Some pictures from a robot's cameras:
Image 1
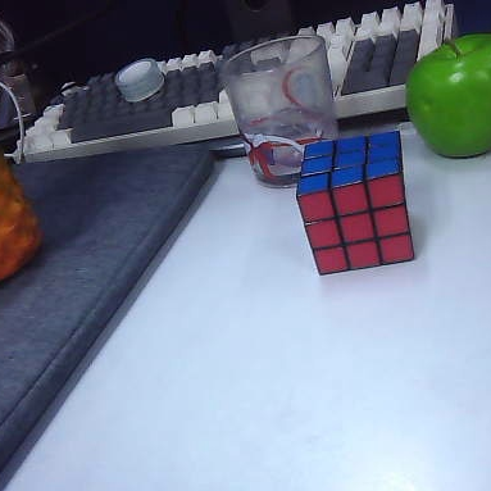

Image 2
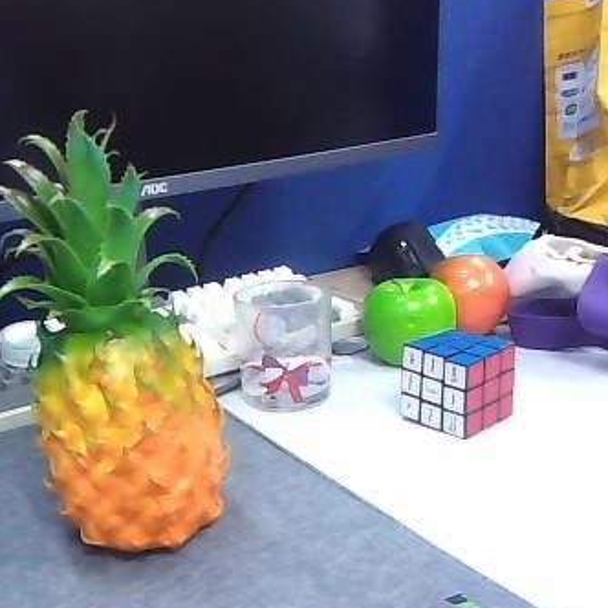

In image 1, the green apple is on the right.
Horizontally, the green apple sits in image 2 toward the right.
